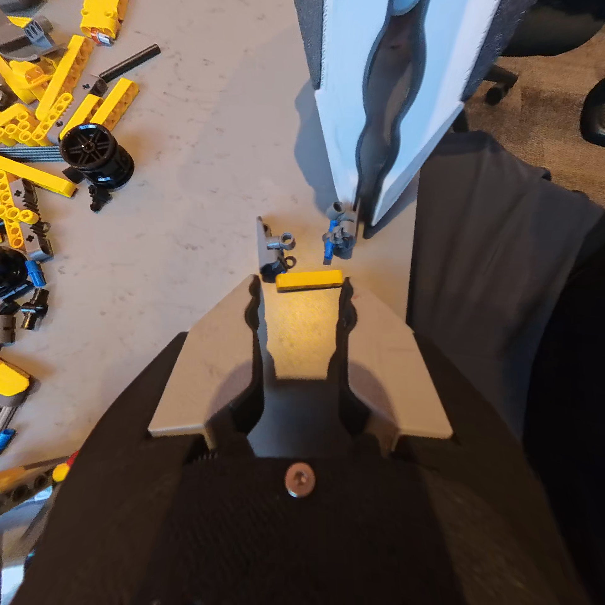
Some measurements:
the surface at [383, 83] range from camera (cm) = 18
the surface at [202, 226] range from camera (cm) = 16
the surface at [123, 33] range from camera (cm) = 19
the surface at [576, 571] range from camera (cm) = 19
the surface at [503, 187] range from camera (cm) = 26
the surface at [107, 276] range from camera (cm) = 15
